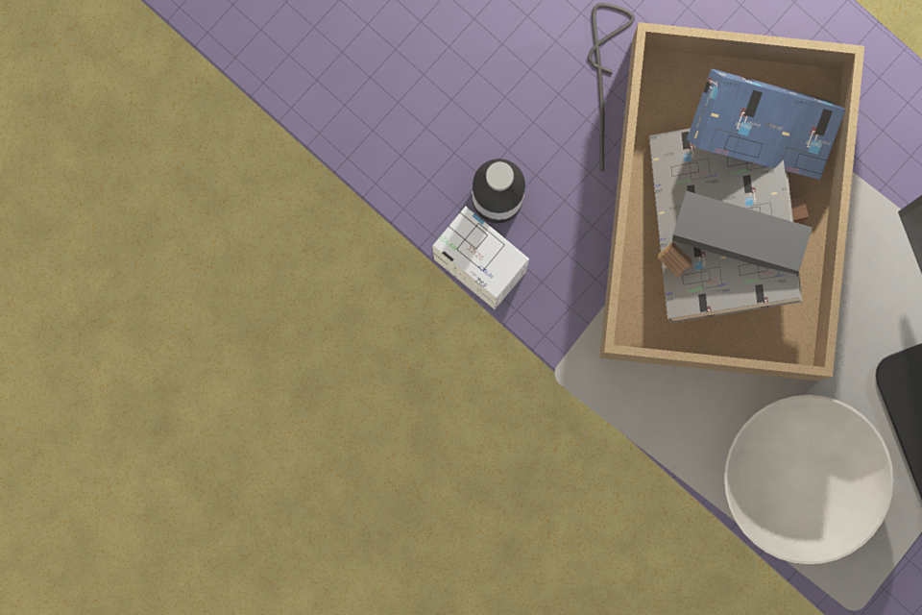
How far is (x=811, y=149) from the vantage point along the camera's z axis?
3.39m

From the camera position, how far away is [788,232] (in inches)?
131.40

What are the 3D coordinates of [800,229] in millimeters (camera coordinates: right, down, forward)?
(387, -89, 3338)

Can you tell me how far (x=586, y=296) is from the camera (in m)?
3.45

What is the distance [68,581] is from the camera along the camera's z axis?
4.23 meters

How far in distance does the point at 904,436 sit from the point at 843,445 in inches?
2.82

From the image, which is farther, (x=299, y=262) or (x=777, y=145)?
(x=299, y=262)

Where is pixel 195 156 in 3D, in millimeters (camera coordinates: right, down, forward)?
(-387, -221, 4277)

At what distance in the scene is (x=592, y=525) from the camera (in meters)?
4.24

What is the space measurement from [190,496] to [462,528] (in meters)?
0.40

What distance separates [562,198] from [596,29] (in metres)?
0.20

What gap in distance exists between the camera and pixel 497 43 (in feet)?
11.40

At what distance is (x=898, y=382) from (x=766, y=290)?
213 mm

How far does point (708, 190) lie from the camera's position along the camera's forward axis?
11.161 feet

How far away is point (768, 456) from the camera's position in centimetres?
343.2

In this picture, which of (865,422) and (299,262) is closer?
(865,422)

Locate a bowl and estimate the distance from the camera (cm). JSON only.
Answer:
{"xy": [809, 479], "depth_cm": 343.1}
